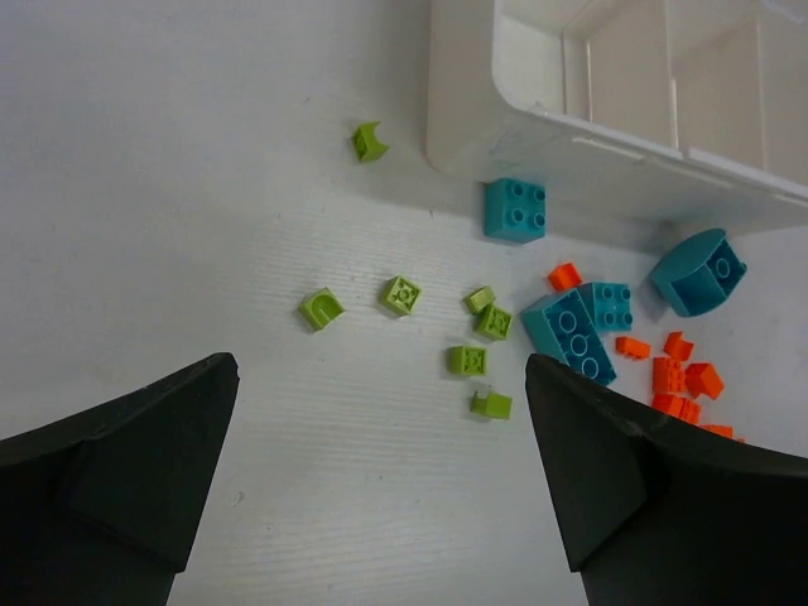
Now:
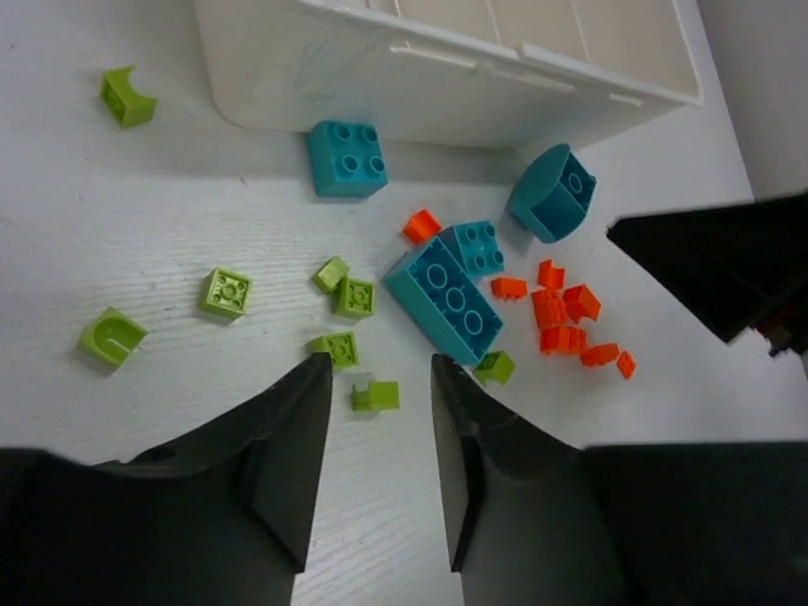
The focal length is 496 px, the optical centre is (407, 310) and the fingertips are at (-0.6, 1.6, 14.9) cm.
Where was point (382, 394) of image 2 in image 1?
[497, 405]
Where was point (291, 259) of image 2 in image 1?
[452, 280]
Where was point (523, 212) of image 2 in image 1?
[663, 283]
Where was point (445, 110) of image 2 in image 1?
[609, 185]
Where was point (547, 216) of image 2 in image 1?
[686, 292]
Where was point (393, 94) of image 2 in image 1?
[566, 168]
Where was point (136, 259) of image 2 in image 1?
[347, 257]
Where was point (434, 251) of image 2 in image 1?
[570, 301]
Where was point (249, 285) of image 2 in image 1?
[418, 294]
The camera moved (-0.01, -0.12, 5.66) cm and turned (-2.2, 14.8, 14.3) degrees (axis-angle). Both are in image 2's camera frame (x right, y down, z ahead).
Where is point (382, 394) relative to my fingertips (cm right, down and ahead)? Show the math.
In image 1: (497, 405)
Lens distortion: small
Corrected for the turn = (497, 405) rotated by (2.2, -14.8, -14.3) degrees = (387, 375)
Disparity in y = 375 − 394 = -19 px
Pixels from centre = 375 − 310 = 65 px
Depth = (focal length × move down − pixels from centre × move ahead) / disparity = (496 × (-0.12) − 65 × 5.66) / (-19) = (-59.52 − 367.9) / (-19) = -427.42 / (-19) = 22.5 cm
Right of the camera = (x − centre x) × depth / focal length = (382 − 407) × 22.5 / 496 = -1.1 cm
Down from the camera = (y − centre y) × depth / focal length = (394 − 310) × 22.5 / 496 = 3.8 cm
From the fingertips = (right, down, depth) − fingertips = (-1.1, 3.8, 22.5) − (-0.6, 1.6, 14.9) = (-0.5, 2.2, 7.6) cm
Between the fingers? no
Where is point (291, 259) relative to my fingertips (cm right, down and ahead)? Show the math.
In image 1: (452, 280)
Lens distortion: small
Corrected for the turn = (452, 280) rotated by (2.2, -14.8, -14.3) degrees = (313, 266)
Disparity in x = 313 − 291 = 22 px
Pixels from centre = 313 − 407 = -94 px
Depth = (focal length × move right − pixels from centre × move ahead) / disparity = (496 × (-0.01) − (-94) × 5.66) / 22 = (-4.96 − (-532.04)) / 22 = 527.08 / 22 = 24.0 cm
Right of the camera = (x − centre x) × depth / focal length = (291 − 407) × 24.0 / 496 = -5.6 cm
Down from the camera = (y − centre y) × depth / focal length = (259 − 310) × 24.0 / 496 = -2.5 cm
From the fingertips = (right, down, depth) − fingertips = (-5.6, -2.5, 24.0) − (-0.6, 1.6, 14.9) = (-5.0, -4.1, 9.1) cm
Between the fingers? no
